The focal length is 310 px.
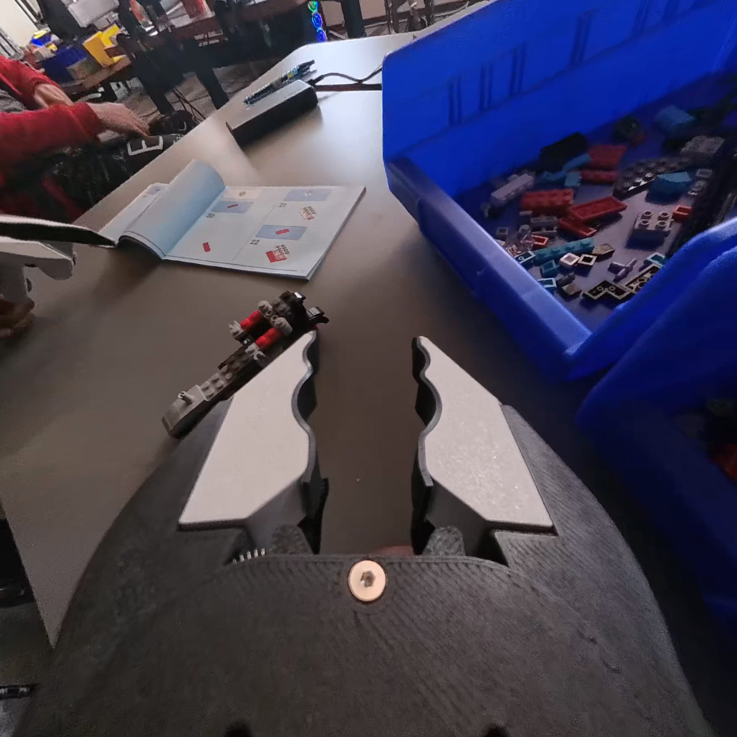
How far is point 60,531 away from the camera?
20.1 cm

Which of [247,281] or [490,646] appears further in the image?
[247,281]

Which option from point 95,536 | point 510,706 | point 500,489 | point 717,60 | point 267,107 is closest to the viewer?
point 510,706

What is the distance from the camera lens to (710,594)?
0.096 metres

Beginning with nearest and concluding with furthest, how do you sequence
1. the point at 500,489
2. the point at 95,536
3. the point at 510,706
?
the point at 510,706 < the point at 500,489 < the point at 95,536

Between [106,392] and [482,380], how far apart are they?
0.296 meters

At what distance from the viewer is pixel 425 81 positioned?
201 millimetres

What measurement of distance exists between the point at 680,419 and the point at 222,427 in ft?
0.623

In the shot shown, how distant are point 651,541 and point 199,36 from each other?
1.834 m

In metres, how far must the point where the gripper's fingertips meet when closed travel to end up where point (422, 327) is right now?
0.068

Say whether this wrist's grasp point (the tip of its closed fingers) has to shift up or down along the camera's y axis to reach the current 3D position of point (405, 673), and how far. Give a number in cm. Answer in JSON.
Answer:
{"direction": "down", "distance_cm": 5.6}

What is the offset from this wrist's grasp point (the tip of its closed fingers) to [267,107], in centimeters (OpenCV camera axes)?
(-13.7, -34.5, 27.3)

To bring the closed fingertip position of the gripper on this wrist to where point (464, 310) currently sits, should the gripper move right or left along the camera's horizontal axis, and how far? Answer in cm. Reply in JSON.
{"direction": "right", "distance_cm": 6.5}

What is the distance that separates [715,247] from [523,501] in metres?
0.075

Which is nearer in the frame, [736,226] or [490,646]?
[490,646]

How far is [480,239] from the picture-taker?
0.162 meters

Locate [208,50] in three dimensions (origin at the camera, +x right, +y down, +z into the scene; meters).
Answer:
(-0.613, -1.218, 1.183)

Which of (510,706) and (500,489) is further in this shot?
(500,489)

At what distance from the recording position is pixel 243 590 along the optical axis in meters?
0.049

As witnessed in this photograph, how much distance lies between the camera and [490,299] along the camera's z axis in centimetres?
16.3

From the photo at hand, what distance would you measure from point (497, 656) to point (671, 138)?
0.332 meters

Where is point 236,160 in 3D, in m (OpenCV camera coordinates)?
(-0.179, -0.282, 0.419)

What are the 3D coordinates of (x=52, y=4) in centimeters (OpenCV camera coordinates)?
(-108.3, -124.9, 105.9)

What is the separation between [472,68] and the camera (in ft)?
0.667

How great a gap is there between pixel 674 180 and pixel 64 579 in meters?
0.448

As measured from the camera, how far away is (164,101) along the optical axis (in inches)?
78.13

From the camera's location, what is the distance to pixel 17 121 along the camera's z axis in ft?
2.566
